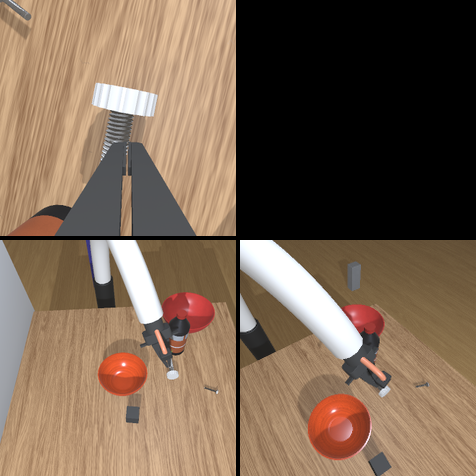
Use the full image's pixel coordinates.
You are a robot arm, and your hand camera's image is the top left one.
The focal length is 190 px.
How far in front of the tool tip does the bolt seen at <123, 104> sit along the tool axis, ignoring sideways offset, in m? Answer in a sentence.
Ignoring sideways offset, the bolt seen at <123, 104> is ahead of the fingertips along the tool axis by 0.007 metres.
